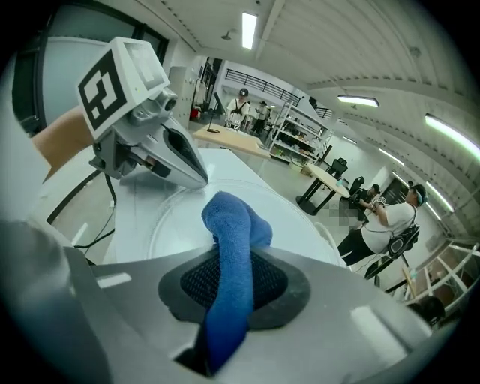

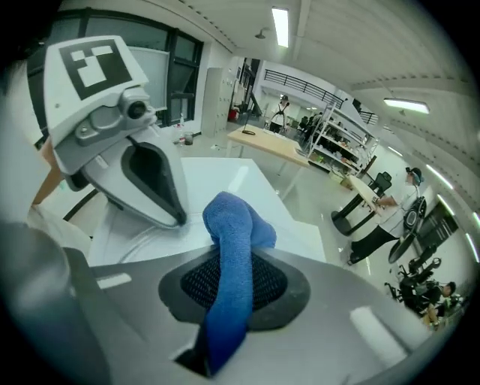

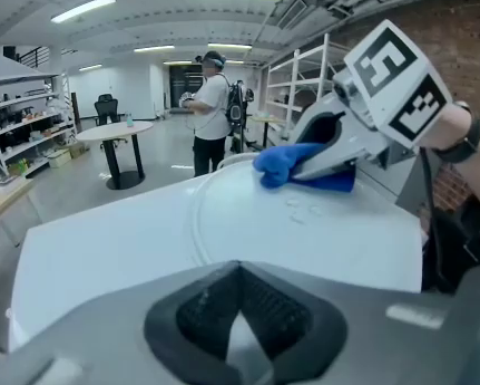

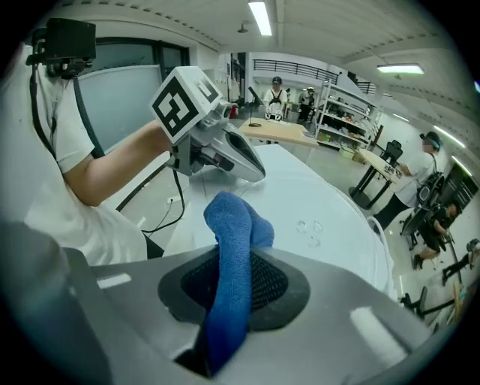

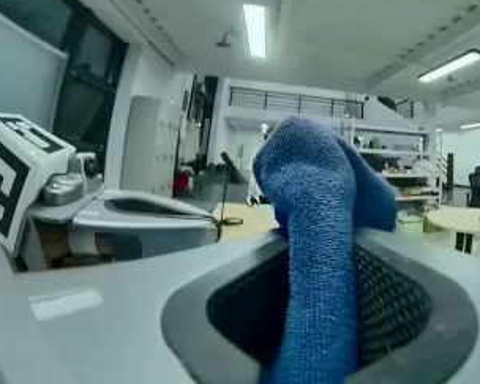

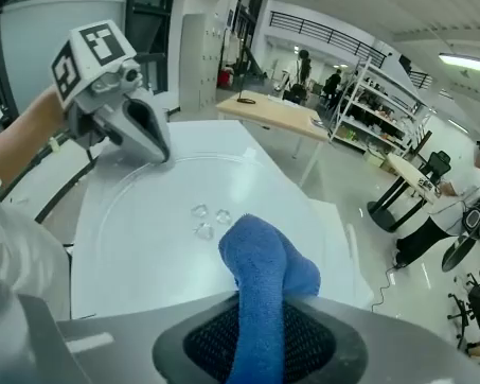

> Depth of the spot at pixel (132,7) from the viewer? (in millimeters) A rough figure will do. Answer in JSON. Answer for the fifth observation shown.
{"estimate_mm": 2281}
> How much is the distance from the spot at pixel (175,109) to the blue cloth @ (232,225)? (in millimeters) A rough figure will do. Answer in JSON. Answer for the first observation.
{"estimate_mm": 3283}
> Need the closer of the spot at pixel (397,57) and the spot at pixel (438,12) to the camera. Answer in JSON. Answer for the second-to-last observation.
{"estimate": "spot at pixel (438,12)"}
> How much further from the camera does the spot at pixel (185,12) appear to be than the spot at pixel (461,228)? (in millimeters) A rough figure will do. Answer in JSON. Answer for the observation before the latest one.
{"estimate_mm": 991}
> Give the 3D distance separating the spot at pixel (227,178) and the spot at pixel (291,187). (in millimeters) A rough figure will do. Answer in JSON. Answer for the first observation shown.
{"estimate_mm": 2722}
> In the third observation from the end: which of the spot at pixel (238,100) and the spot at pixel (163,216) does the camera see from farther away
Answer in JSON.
{"estimate": "spot at pixel (238,100)"}
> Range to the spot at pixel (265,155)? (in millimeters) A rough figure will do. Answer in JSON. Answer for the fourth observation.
{"estimate_mm": 309}
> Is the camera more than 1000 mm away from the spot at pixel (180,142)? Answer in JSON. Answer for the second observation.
{"estimate": true}
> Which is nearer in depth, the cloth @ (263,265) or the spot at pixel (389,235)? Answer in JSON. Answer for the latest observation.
{"estimate": "cloth @ (263,265)"}
